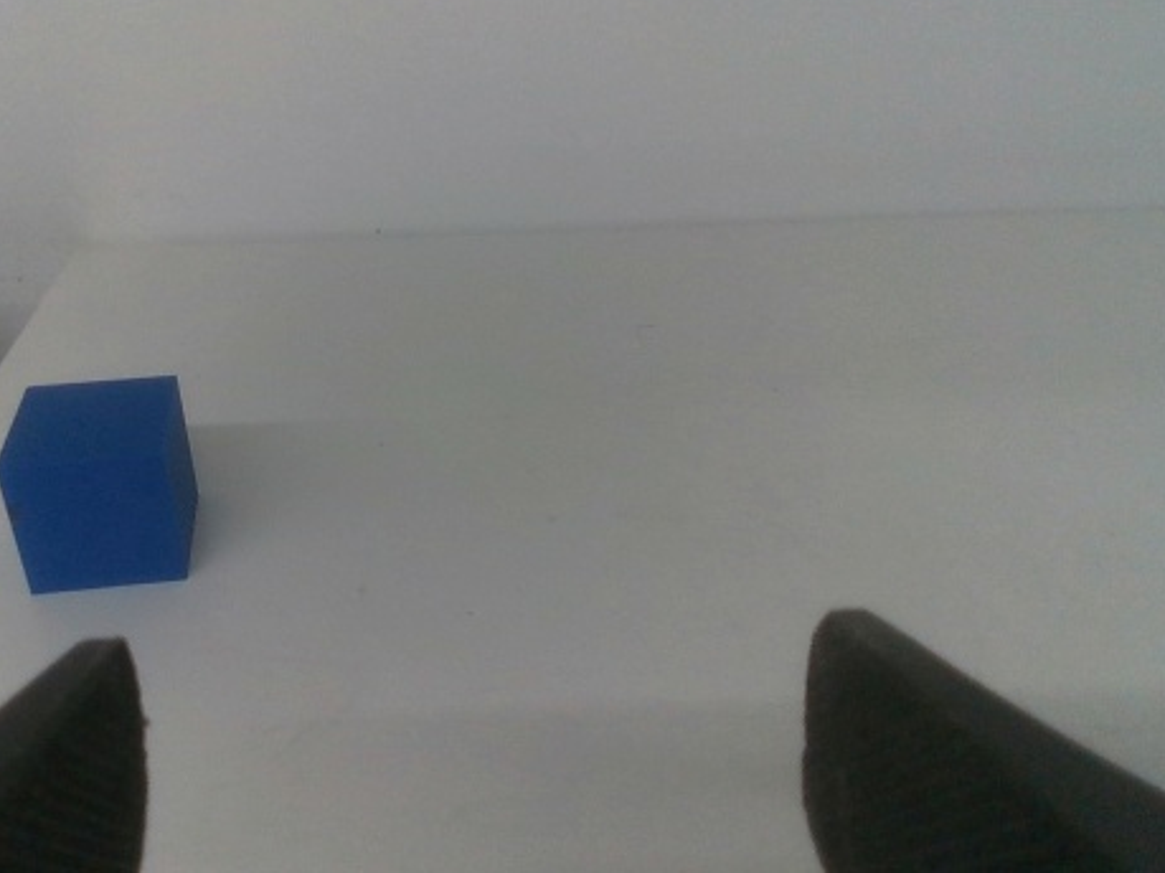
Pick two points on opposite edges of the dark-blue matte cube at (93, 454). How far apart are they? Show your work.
True size ≈ 6.9 cm
Edges: (87, 384), (106, 583)
Apparent size = √((106 - 87)² + (583 - 384)²) = 200 px
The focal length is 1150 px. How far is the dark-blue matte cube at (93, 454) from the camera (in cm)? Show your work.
Depth = focal length · true size / apparent size = 1150 · 6.9 / 200 = 39.7 cm
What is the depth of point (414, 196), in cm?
62.1
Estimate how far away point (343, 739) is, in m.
0.32
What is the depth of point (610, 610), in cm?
36.4
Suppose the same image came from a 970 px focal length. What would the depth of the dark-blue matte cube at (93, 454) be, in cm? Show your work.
Depth = focal length · true size / apparent size = 970 · 6.9 / 200 = 33.5 cm
